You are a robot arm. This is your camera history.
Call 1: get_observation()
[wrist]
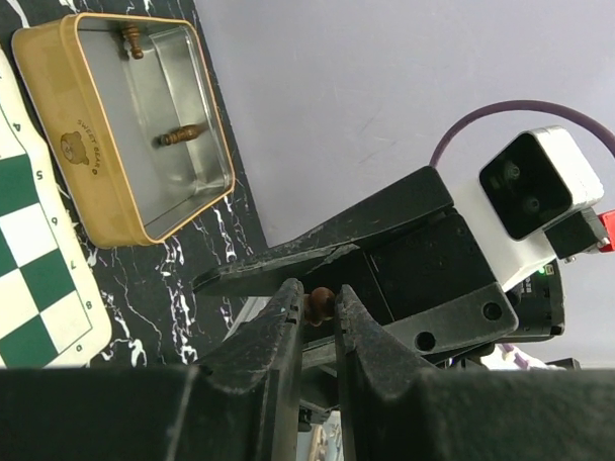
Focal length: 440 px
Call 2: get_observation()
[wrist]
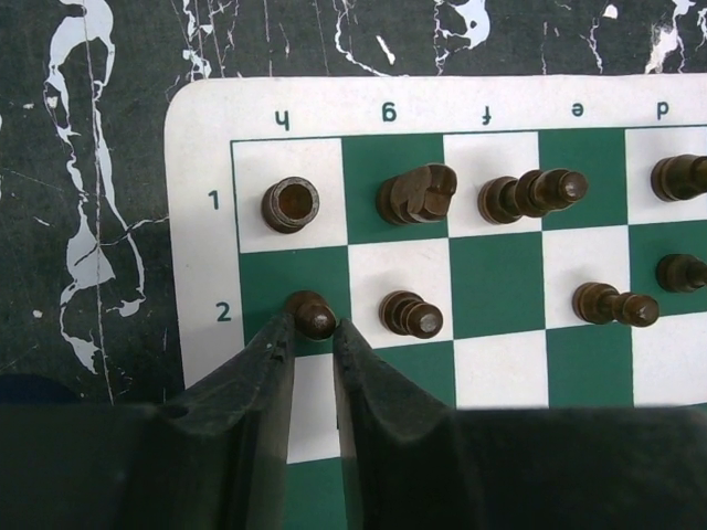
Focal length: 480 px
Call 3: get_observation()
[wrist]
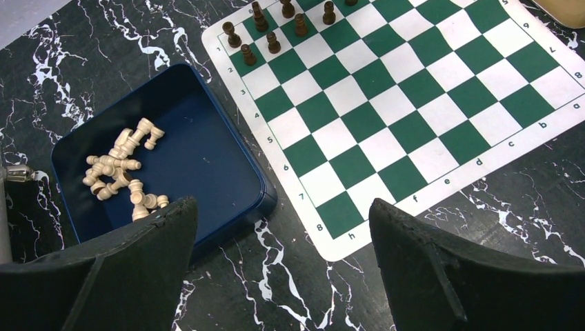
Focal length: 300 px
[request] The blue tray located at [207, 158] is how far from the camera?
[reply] 34.7cm from the camera.
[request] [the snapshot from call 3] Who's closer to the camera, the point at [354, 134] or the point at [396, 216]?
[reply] The point at [396, 216] is nearer.
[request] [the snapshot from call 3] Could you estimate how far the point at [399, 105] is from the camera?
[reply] 32.5cm.
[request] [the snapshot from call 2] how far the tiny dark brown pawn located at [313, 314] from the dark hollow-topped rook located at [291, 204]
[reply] Looks like 3.5cm.
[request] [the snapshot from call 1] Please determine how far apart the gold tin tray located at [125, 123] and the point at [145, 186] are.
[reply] That's roughly 6.3cm.
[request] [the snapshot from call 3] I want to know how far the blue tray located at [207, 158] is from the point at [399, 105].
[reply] Close to 22.3cm.
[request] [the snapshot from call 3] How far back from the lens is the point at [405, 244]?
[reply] Depth: 10.3cm.
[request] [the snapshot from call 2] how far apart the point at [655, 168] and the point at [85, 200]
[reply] About 20.7cm apart.
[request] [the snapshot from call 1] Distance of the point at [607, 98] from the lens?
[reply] Depth: 54.6cm.
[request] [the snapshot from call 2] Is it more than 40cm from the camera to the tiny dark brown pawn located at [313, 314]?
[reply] No.
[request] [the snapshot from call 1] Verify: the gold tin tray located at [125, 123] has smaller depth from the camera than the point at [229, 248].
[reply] Yes.
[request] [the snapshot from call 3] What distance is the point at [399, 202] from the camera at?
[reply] Around 30.1cm.
